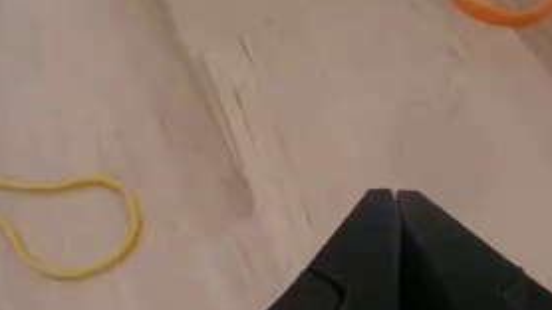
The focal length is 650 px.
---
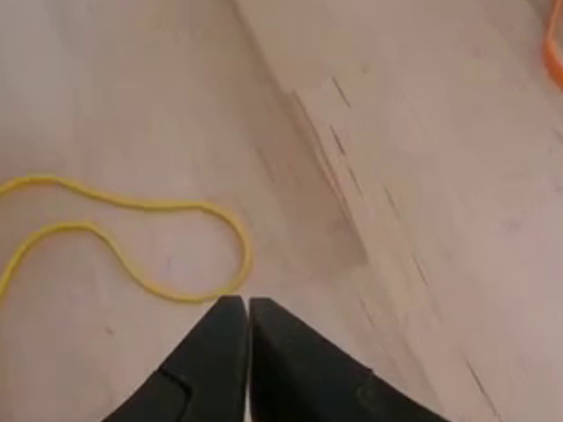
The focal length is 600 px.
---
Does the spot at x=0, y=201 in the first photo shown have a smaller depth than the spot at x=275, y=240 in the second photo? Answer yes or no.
No

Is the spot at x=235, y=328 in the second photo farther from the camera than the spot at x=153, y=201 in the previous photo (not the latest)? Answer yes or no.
No

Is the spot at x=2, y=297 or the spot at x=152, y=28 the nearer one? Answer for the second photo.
The spot at x=2, y=297

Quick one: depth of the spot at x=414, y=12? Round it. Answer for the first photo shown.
9 inches

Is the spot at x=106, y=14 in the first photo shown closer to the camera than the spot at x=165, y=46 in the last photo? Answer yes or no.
No

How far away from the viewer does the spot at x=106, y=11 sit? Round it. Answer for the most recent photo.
10 inches

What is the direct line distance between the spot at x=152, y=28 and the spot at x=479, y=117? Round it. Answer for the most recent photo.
5 inches

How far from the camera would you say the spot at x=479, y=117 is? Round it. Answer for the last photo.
9 inches

